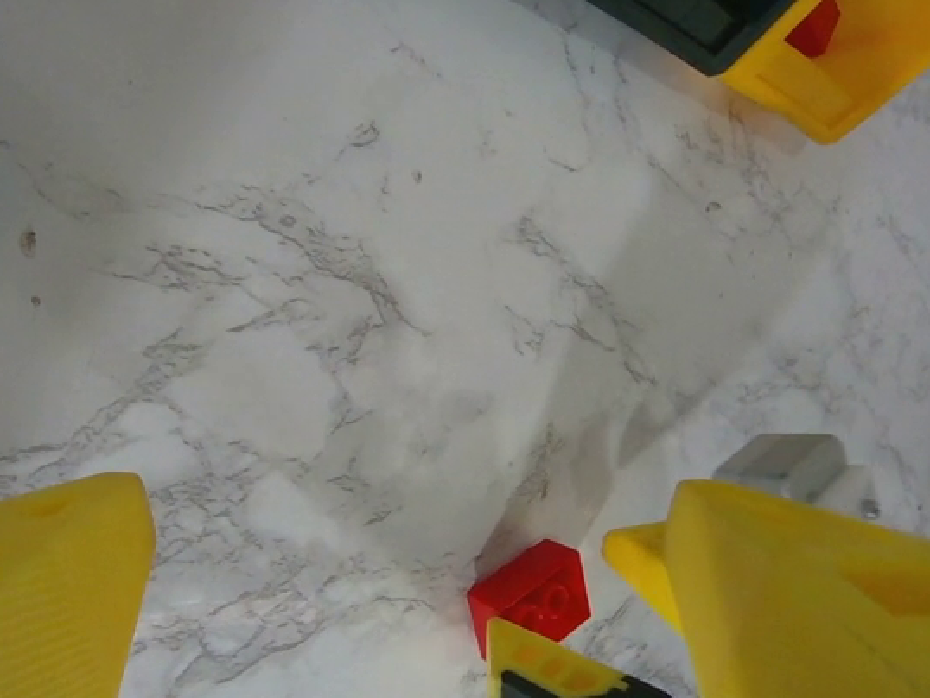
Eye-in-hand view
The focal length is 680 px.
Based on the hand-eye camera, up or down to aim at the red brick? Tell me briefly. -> The gripper should go down.
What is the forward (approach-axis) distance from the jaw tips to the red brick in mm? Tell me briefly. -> 114 mm or so.
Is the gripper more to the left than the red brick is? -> yes
